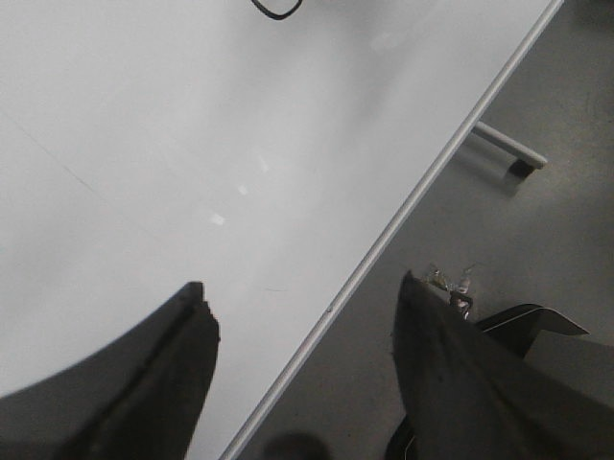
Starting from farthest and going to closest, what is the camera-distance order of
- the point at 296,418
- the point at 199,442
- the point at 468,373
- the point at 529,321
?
the point at 296,418 > the point at 529,321 > the point at 199,442 > the point at 468,373

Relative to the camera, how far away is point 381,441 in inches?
40.18

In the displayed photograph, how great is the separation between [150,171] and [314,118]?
0.13 meters

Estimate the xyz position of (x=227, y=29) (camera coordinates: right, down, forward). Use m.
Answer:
(-0.048, -0.108, 0.284)

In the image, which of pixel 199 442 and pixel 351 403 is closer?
pixel 199 442

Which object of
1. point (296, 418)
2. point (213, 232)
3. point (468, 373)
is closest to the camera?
point (468, 373)

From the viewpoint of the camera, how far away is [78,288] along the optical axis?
0.884 feet

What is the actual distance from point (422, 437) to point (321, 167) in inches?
11.20

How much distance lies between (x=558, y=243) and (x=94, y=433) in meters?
1.28

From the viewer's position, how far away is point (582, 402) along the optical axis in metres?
0.07

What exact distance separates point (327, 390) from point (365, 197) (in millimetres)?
759

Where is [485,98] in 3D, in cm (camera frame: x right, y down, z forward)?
(19.1, -11.8, 50.7)

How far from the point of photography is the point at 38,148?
23.5 cm

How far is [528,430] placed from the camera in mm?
65

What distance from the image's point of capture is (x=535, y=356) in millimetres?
847

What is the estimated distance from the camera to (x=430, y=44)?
1.377ft

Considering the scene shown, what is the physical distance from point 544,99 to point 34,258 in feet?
4.44

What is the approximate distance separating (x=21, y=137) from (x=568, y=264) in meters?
1.21

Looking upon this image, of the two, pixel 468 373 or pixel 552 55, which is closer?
pixel 468 373

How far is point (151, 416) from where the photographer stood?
0.262ft

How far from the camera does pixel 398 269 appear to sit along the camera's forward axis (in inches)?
45.33

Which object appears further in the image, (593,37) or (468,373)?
(593,37)

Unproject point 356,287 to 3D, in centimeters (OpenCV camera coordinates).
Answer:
(4.7, 7.7, 45.4)
